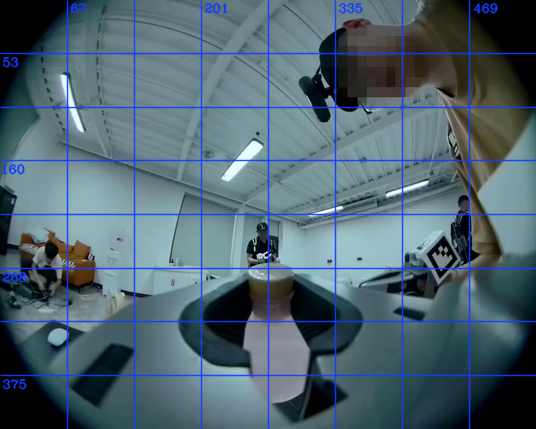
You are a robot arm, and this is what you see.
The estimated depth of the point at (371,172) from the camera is 230cm.
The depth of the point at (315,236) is 495cm.
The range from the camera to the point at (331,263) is 422cm.
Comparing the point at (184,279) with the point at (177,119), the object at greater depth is the point at (184,279).
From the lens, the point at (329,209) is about 353cm away.
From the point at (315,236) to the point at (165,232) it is 500cm.
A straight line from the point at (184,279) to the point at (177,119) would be 264cm long.
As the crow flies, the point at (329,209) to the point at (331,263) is 216cm.
